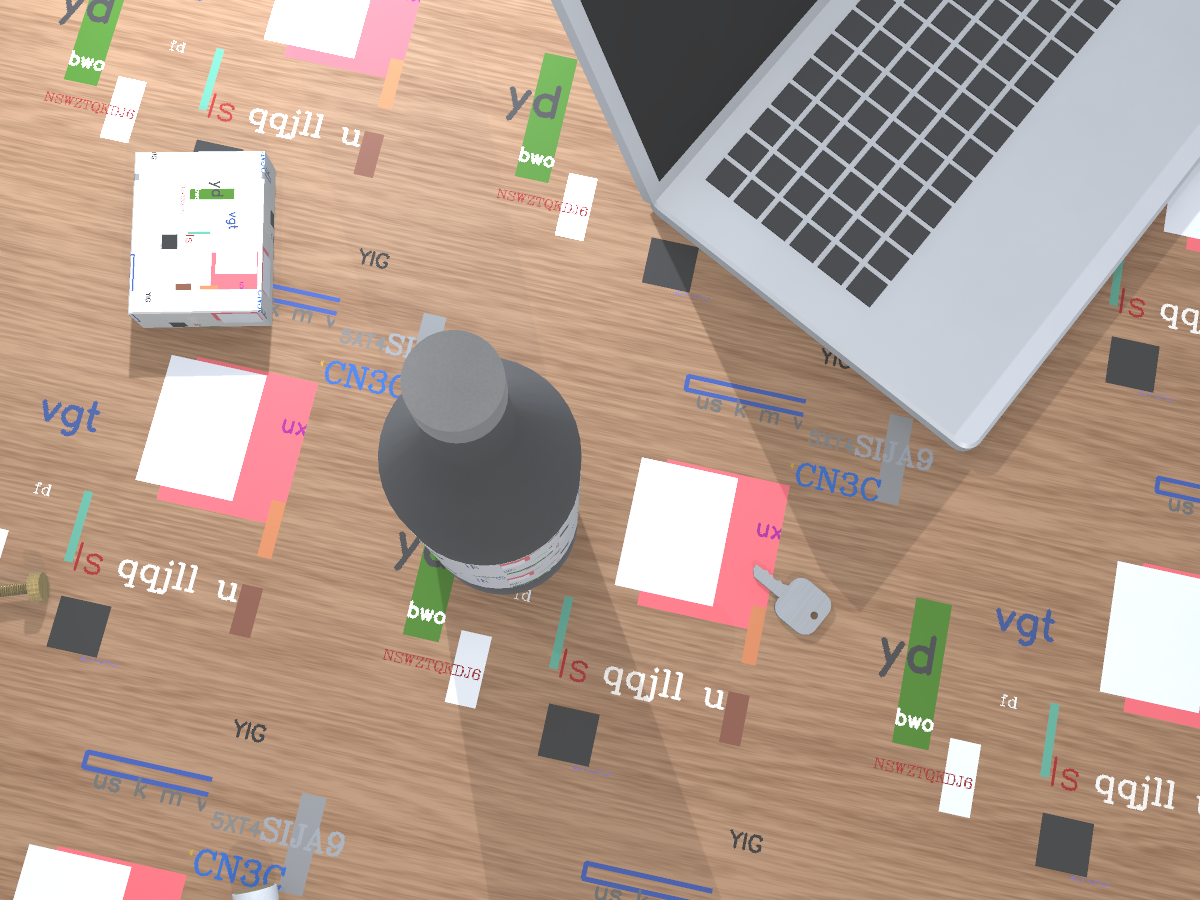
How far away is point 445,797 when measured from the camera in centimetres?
63.5

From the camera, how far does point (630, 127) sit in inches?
25.08

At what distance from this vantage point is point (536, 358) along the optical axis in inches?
26.71

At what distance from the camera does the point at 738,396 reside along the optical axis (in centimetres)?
67.7

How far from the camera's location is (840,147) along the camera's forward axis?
27.21 inches

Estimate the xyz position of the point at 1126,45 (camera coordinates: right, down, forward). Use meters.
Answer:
(0.291, -0.223, 0.708)

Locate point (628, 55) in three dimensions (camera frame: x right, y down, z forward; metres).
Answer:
(0.014, -0.187, 0.608)

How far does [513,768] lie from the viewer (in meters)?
0.638

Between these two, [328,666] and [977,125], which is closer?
[328,666]

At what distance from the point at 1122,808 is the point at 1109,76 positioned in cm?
39.0

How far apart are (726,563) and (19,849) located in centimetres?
37.6

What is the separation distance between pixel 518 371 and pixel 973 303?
0.311 meters

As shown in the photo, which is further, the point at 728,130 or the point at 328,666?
the point at 728,130

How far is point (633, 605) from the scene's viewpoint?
0.655 m

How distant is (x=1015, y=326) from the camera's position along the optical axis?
0.676m

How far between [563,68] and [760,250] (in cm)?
15.2
